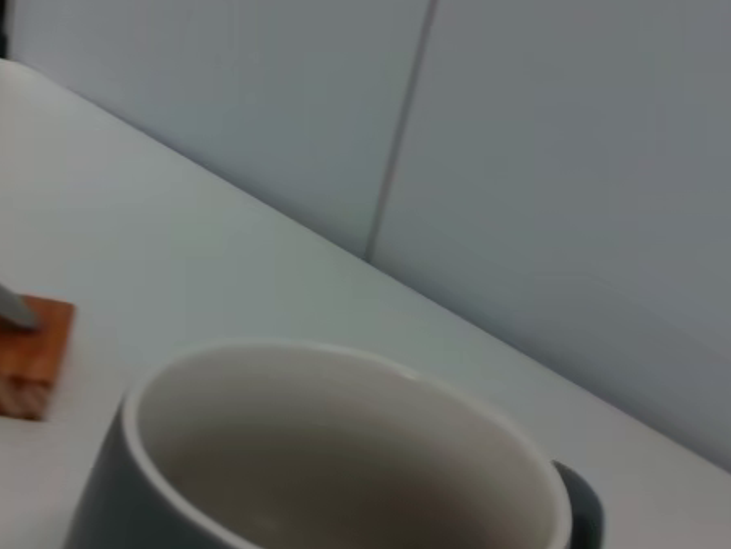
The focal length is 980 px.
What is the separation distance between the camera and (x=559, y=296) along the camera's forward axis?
1.546 ft

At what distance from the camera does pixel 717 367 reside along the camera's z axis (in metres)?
0.42

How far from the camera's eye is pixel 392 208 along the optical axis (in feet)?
1.76

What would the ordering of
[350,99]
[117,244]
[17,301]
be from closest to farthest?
1. [17,301]
2. [117,244]
3. [350,99]

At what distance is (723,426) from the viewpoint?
0.43 meters

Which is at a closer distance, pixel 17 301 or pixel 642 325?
pixel 17 301

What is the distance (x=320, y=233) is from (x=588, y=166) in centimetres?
18.1

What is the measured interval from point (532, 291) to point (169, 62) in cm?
30.9

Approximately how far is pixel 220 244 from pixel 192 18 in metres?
0.19

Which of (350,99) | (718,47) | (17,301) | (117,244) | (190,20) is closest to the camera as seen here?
(17,301)

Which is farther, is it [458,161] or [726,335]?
[458,161]

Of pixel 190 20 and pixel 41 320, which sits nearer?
pixel 41 320

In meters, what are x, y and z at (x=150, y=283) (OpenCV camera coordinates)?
(-0.097, 0.004, 0.444)

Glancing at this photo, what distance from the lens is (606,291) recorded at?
454 mm

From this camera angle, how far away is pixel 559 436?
41.4 centimetres

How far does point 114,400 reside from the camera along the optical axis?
0.34 metres

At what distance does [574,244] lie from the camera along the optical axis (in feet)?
1.52

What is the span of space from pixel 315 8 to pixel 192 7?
0.368 ft

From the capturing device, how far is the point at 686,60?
1.363 ft

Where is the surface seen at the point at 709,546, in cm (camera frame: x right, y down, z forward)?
(12.3, 9.7, 36.3)

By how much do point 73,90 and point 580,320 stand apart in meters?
0.45

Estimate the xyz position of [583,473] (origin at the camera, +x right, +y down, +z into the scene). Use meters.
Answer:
(0.084, 0.077, 0.388)

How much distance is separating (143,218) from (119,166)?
3.42 inches
